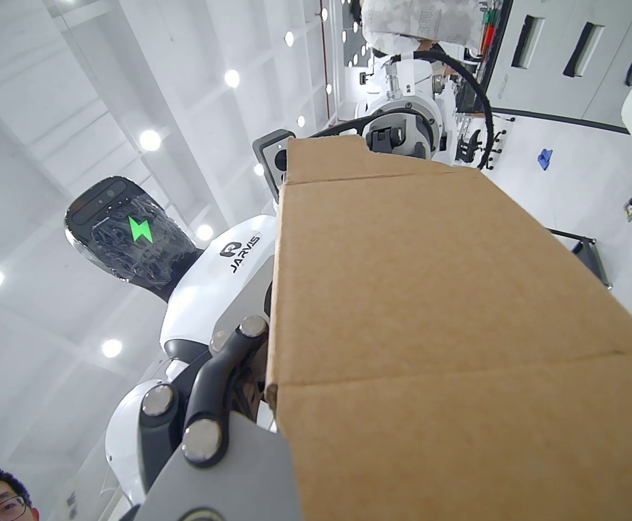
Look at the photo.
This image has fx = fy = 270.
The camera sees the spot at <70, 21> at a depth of 2.89 m.
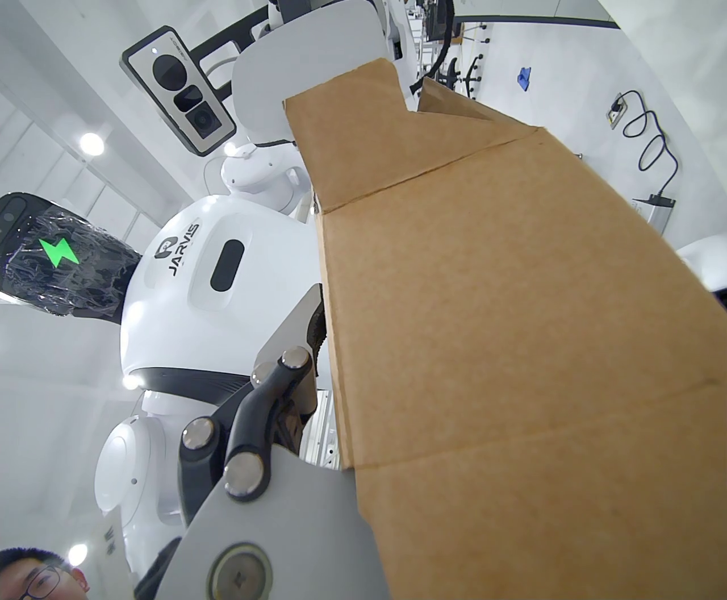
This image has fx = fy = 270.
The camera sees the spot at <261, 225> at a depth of 0.37 m.
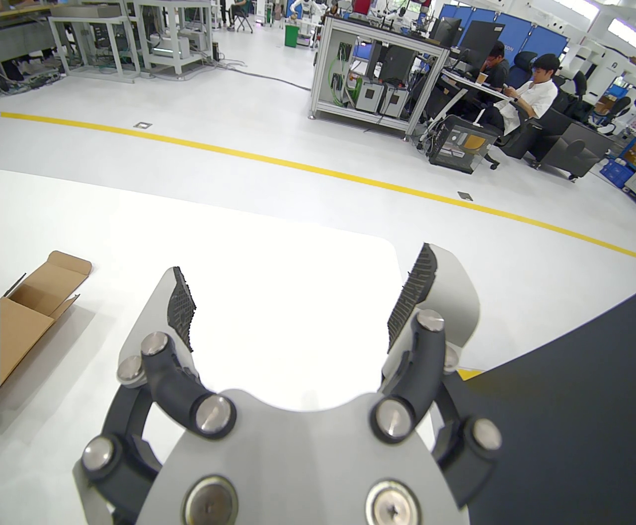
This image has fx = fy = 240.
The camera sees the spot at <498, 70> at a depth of 2.42 m.
